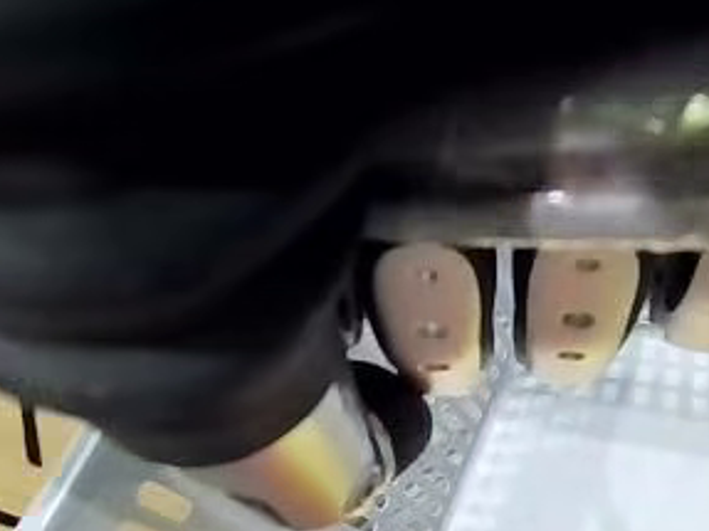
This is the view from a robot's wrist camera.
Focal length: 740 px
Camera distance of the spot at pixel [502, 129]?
0.064 meters.

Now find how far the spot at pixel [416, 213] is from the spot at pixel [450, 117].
0.009 meters.

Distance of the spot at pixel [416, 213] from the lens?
0.071 meters.

